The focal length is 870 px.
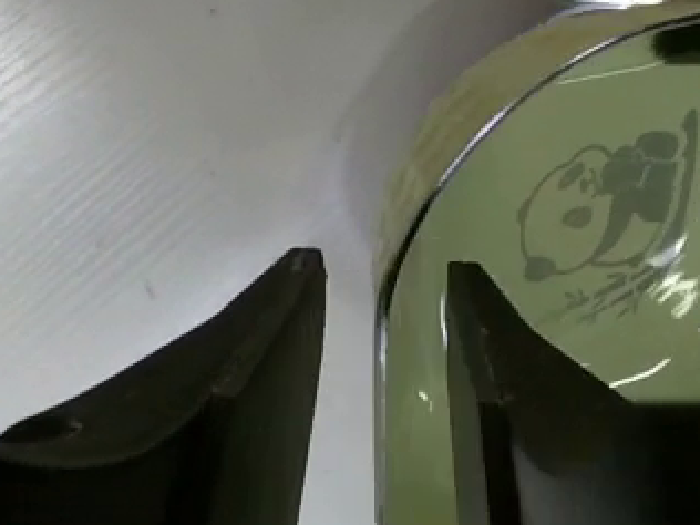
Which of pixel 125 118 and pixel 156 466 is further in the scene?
pixel 125 118

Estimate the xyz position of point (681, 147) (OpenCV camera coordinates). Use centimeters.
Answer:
(7.8, -2.7, 19.9)

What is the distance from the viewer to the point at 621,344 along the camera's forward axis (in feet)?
0.739

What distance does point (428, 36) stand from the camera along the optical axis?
1.049 feet

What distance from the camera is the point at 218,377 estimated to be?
0.094 metres

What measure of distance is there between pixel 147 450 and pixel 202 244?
10.51 inches

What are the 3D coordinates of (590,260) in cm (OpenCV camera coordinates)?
(5.8, -0.1, 20.7)

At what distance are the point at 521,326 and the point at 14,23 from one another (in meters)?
0.237

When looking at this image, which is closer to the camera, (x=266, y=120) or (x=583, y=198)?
(x=583, y=198)

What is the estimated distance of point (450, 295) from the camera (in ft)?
0.414

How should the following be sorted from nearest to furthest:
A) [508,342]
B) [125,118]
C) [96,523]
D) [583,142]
[96,523] → [508,342] → [583,142] → [125,118]

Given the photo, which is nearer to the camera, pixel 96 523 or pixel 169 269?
pixel 96 523

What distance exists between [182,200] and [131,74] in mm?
49

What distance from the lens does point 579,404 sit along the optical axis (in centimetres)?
8.1

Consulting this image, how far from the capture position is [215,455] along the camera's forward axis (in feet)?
0.266

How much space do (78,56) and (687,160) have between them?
0.659 ft

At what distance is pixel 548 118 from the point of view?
181mm

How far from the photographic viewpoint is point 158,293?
1.098 feet

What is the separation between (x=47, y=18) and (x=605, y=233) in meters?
0.196

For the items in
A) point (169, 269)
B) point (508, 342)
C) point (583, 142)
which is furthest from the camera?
point (169, 269)

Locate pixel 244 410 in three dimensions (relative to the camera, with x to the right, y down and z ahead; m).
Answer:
(-0.011, 0.015, 0.092)

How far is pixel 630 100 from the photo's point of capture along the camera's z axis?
186mm

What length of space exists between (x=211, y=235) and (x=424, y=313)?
156 millimetres
